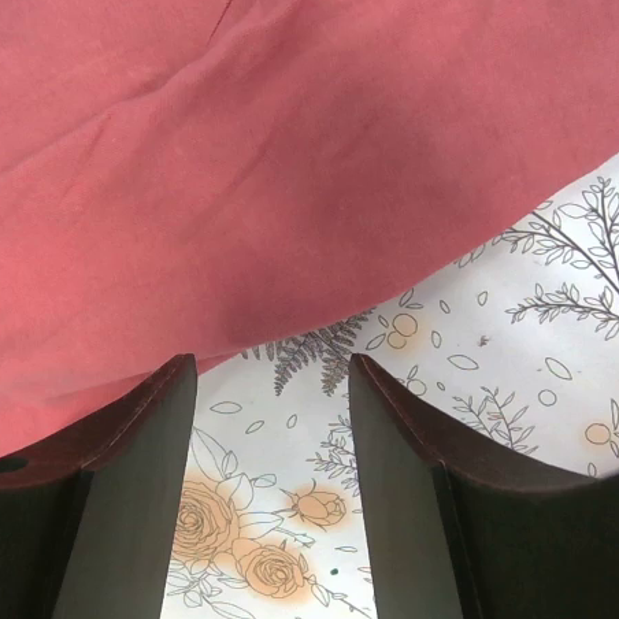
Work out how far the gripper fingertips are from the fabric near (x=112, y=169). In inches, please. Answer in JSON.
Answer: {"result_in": 3.5}
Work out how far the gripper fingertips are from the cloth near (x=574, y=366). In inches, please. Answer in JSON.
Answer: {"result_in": 4.3}
